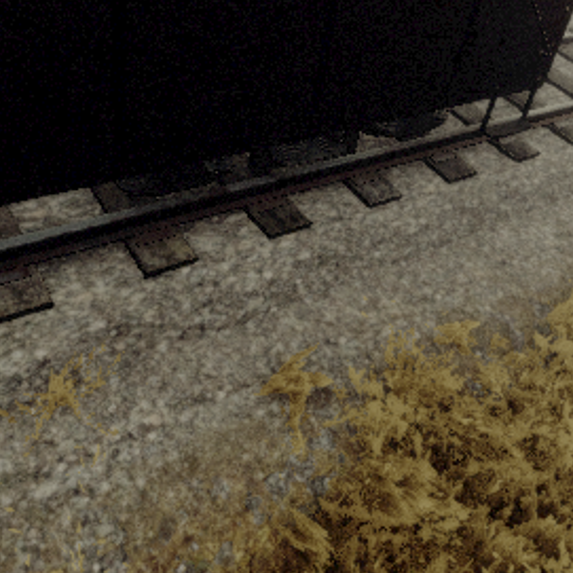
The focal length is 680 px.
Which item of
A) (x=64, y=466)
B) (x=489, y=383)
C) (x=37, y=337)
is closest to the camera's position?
(x=64, y=466)

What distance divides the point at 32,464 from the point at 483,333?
130 inches

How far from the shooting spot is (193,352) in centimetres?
493

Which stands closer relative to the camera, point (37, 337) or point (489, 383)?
point (37, 337)

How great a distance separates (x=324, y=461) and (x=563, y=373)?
2.14m

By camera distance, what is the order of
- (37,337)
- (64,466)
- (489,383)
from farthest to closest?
1. (489,383)
2. (37,337)
3. (64,466)

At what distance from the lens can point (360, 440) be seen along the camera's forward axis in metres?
4.75

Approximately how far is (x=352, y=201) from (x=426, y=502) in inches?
107

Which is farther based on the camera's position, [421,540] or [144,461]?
[421,540]

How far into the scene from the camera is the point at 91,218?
517 centimetres

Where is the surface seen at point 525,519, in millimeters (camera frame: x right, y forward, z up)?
(1713, 4868, -1610)

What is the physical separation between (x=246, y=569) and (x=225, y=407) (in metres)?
0.94

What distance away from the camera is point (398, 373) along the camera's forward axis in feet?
15.2

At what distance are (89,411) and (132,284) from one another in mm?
964

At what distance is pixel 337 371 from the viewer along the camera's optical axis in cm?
497

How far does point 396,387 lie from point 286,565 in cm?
130

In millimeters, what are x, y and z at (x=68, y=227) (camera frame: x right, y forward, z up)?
(-1510, 5083, 462)

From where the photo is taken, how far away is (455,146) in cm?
691

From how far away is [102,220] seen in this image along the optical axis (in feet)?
17.0

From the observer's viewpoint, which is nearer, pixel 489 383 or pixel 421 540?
pixel 421 540

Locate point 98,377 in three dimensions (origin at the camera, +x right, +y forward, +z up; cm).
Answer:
(-114, 460, -53)

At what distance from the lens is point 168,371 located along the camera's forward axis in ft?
15.7

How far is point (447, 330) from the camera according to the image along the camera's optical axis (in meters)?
5.32
